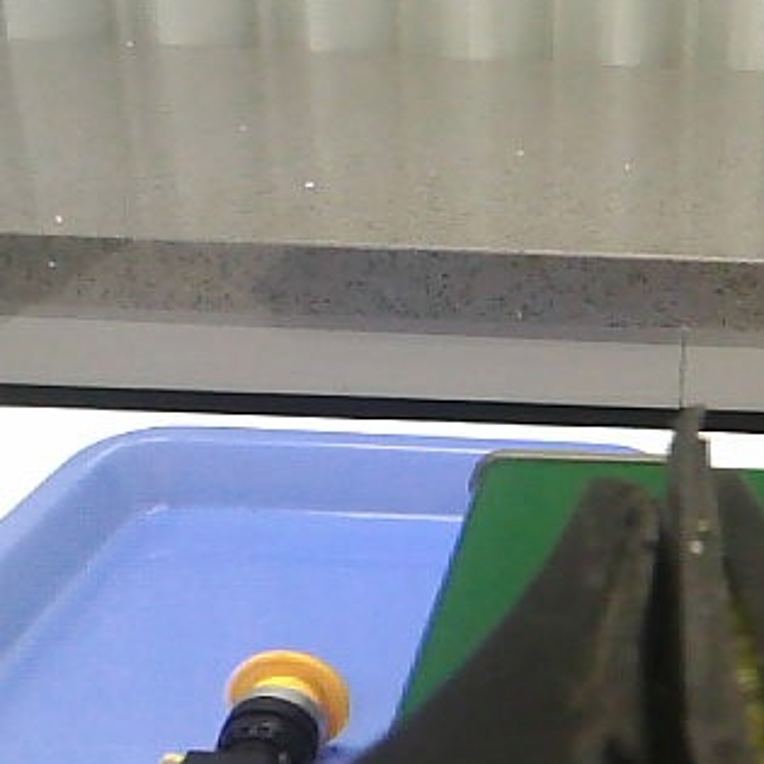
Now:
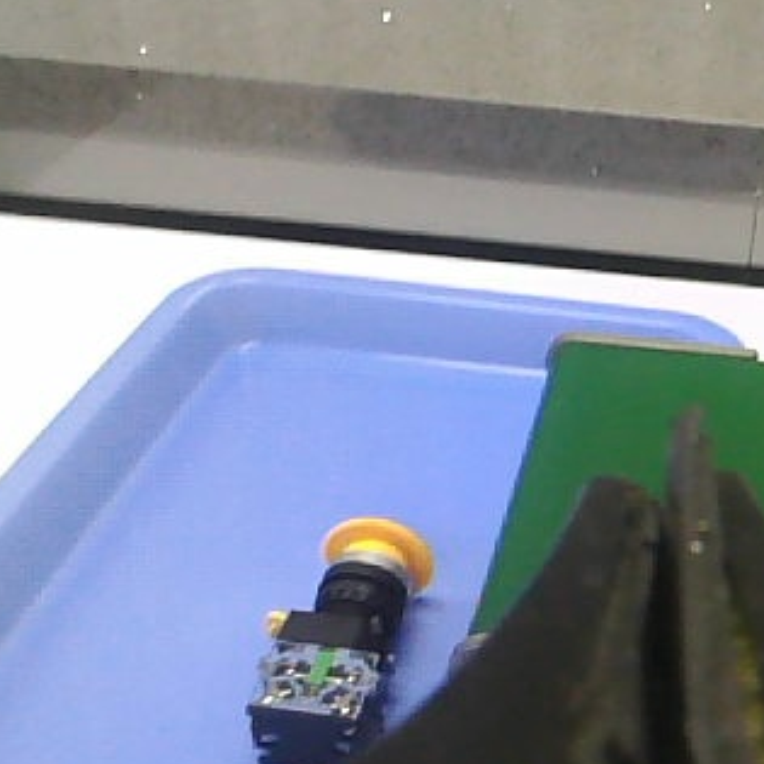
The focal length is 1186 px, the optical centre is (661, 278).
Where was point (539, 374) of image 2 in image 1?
[458, 511]
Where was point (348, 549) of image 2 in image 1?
[256, 685]
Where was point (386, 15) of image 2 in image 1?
[310, 184]
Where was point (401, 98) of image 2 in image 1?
[321, 250]
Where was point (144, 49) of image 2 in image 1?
[59, 219]
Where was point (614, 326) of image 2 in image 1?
[543, 460]
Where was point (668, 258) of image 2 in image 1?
[598, 402]
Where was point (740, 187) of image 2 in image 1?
[667, 324]
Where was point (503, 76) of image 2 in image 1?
[425, 228]
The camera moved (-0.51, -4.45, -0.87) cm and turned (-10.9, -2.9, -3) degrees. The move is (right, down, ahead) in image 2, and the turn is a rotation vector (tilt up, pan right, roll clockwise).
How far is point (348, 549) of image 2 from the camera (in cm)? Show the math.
Same point in image 1: (256, 685)
Lens distortion: small
Without the rotation = (256, 685) rotated by (10.9, 2.9, 3) degrees = (324, 423)
Disparity in y = 423 - 549 = -126 px
Pixels from centre = 423 - 278 = 145 px
Depth = (focal length * move down - pixels from centre * move ahead) / disparity = (1186 * (-4.45) - 145 * (-0.87)) / (-126) = (-5277.7 - (-126.15)) / (-126) = -5151.55 / (-126) = 40.9 cm
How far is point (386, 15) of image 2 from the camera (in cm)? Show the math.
Same point in image 1: (310, 184)
Lens distortion: small
Without the rotation = (310, 184) rotated by (10.9, 2.9, 3) degrees = (375, -64)
Disparity in y = -64 - 15 = -79 px
Pixels from centre = -64 - 278 = -342 px
Depth = (focal length * move down - pixels from centre * move ahead) / disparity = (1186 * (-4.45) - (-342) * (-0.87)) / (-79) = (-5277.7 - 297.54) / (-79) = -5575.24 / (-79) = 70.6 cm
